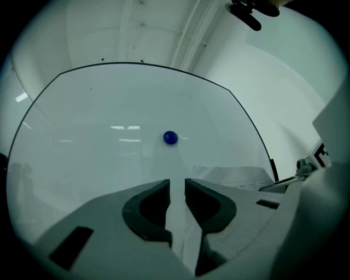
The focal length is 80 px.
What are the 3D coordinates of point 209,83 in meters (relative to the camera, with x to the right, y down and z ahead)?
(0.166, -0.278, 0.344)

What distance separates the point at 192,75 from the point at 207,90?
12.4cm

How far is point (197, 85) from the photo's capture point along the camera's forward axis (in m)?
0.28

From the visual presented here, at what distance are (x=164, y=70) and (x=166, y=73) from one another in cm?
3.9

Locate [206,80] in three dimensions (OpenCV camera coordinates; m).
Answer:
(0.150, -0.295, 0.348)

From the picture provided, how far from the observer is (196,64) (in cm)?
170.4

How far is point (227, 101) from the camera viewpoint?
0.30m

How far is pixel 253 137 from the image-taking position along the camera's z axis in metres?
0.24

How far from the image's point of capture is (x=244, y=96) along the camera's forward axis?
799mm

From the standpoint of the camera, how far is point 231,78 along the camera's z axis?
92.3cm

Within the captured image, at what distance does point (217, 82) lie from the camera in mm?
1206

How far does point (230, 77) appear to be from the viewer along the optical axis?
93.7 cm

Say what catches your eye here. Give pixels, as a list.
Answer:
- magnet (171,137)
